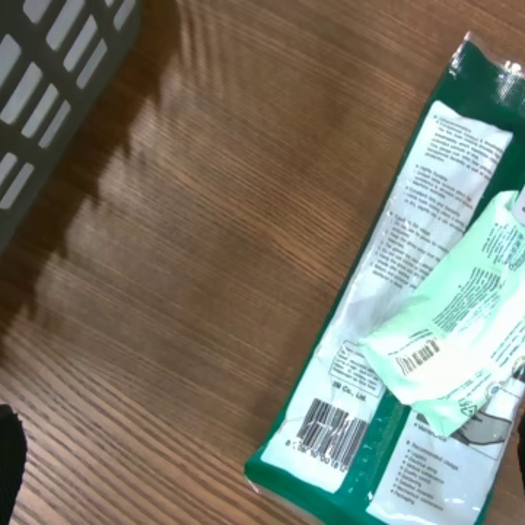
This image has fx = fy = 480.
Seen from the wrist camera, the green pack @ (353, 460) is offset from the fingertips by 2 inches right.
The camera sees the green pack @ (353, 460) at a depth of 11 inches.
From the hand camera's perspective, the green pack @ (353, 460) is offset from the gripper centerline by 6 inches down.
